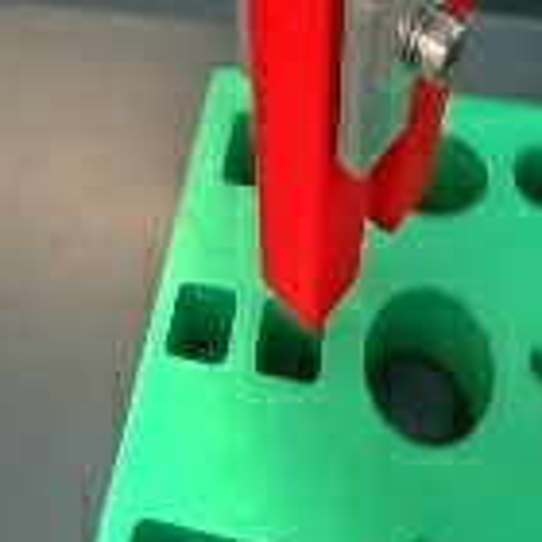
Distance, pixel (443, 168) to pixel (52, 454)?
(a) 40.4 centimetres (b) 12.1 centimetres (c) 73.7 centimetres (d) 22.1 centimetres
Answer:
d
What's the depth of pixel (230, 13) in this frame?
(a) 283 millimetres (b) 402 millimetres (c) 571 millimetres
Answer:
b
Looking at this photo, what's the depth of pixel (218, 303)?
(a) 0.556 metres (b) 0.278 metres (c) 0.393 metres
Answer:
b
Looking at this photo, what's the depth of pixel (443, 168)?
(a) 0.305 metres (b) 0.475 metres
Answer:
a
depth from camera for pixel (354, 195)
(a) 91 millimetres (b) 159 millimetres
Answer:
b
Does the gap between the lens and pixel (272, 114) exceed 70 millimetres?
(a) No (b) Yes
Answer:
b
